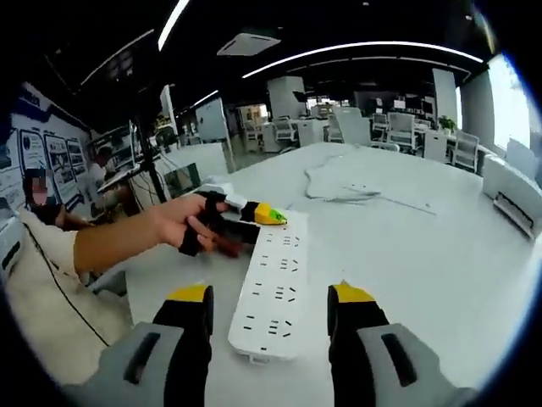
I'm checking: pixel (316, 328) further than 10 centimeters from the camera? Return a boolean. True
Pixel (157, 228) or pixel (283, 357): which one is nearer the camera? Pixel (283, 357)
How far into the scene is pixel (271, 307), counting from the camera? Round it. 17 centimeters
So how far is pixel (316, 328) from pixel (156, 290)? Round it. 26 centimeters
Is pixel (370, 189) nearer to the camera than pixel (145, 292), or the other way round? Pixel (145, 292)
